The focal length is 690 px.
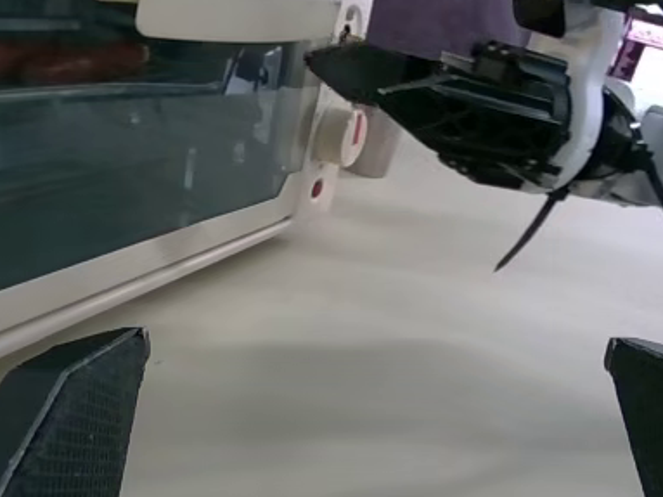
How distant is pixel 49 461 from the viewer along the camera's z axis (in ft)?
0.218

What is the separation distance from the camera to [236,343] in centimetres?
34.2

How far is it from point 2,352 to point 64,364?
0.648 ft

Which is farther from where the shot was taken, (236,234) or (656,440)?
(236,234)

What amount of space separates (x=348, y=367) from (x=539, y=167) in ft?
0.434

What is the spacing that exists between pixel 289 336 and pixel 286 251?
0.100m

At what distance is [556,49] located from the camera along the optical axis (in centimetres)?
31.6

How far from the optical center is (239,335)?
35.0 cm

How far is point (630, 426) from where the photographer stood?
0.094 metres

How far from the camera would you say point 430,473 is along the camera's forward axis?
0.278 m

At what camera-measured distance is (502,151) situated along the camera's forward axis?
0.315 m

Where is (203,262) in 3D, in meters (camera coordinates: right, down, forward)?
(-0.067, 0.008, 0.359)

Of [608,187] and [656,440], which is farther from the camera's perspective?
[608,187]

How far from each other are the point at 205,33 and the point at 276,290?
174 millimetres

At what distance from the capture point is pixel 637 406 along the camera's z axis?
3.65 inches

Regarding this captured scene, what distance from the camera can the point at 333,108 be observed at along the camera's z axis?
0.411 m

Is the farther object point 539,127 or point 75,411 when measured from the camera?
point 539,127

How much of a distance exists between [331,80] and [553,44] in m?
0.104

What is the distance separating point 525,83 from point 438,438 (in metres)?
0.162

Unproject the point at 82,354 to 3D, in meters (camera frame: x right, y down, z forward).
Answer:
(-0.031, 0.013, 0.083)

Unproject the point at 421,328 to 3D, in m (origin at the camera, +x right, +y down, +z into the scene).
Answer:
(0.052, 0.046, 0.390)
